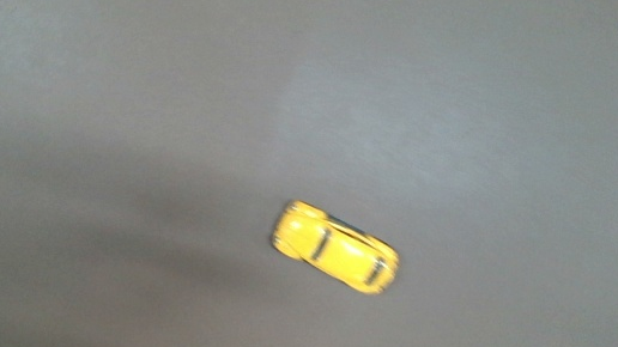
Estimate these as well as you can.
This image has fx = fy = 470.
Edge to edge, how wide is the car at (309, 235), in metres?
0.045

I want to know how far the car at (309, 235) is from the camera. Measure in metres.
0.378

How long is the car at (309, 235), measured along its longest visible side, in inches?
4.2

